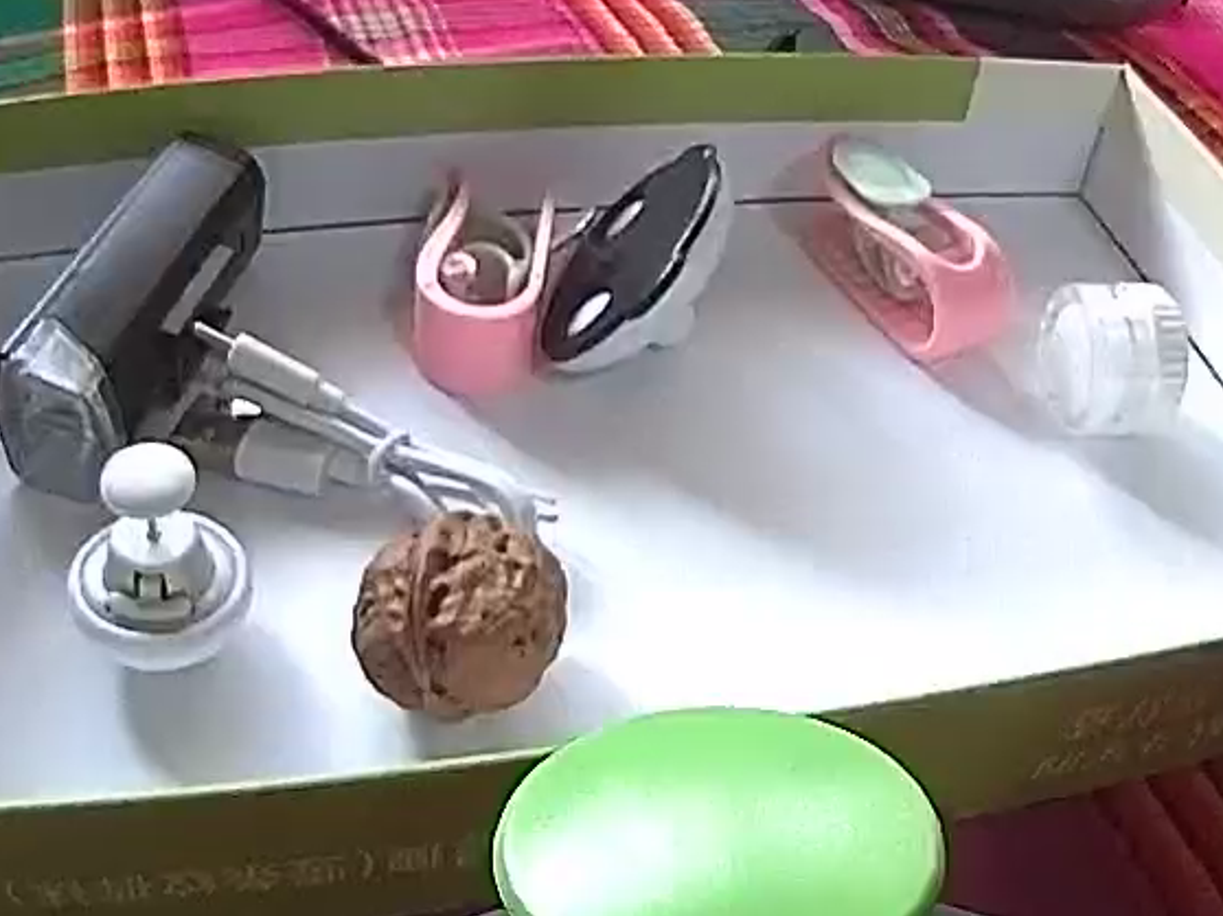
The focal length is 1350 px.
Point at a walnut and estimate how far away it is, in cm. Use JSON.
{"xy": [461, 612], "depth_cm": 16.4}
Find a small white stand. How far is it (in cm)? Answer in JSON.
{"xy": [156, 557], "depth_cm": 16.6}
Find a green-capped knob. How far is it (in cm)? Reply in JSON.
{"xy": [719, 849], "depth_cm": 9.5}
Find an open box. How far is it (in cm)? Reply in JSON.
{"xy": [183, 871], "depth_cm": 13.8}
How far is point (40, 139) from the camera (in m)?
0.218
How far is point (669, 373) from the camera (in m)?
0.236
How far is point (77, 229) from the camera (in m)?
0.231
